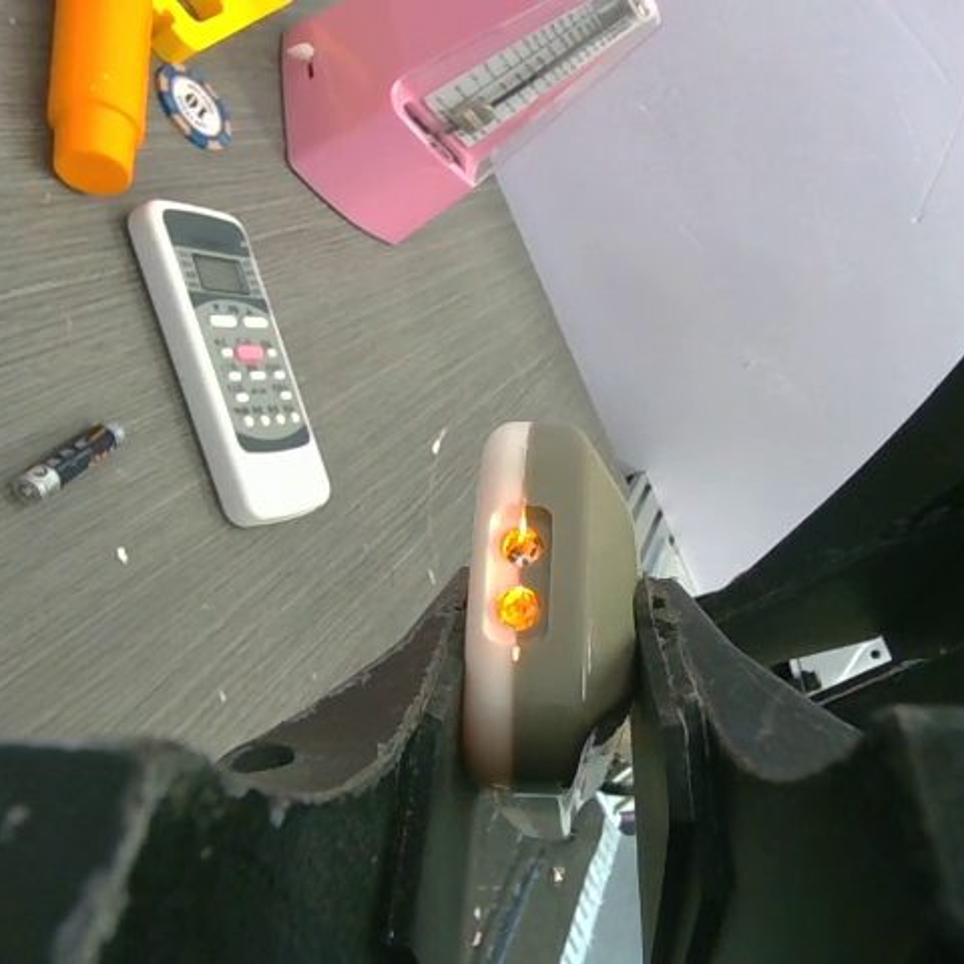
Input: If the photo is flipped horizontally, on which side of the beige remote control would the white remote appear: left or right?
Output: right
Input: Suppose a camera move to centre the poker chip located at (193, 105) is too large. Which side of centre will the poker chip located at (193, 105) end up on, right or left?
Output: right
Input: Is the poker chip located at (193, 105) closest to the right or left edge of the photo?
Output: left
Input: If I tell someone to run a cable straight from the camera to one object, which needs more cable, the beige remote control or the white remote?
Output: the white remote
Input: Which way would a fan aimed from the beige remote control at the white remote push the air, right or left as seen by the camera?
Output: left
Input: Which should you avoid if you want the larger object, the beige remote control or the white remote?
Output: the beige remote control
